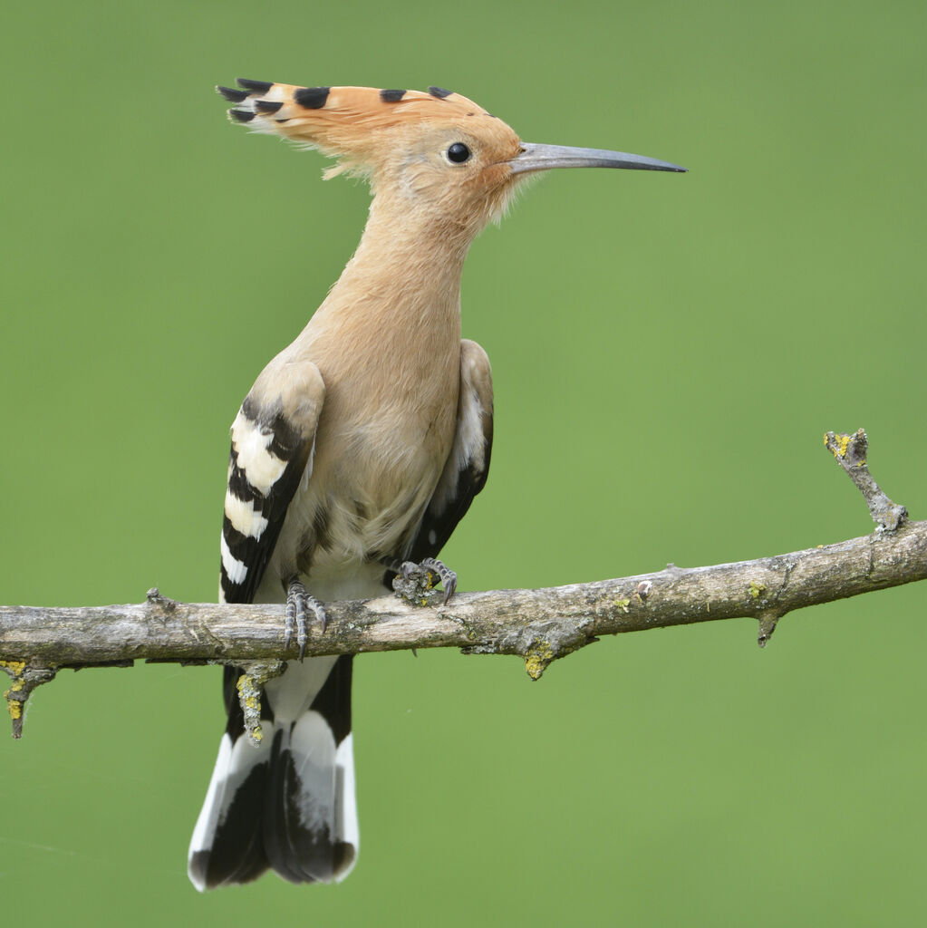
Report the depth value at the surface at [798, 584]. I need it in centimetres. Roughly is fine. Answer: 45
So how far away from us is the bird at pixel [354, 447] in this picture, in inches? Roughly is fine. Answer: 20
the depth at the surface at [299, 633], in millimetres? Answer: 462
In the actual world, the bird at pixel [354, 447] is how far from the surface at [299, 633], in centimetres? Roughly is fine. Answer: 6
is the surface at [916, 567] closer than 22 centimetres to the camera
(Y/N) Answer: N
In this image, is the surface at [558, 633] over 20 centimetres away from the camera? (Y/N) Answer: Y
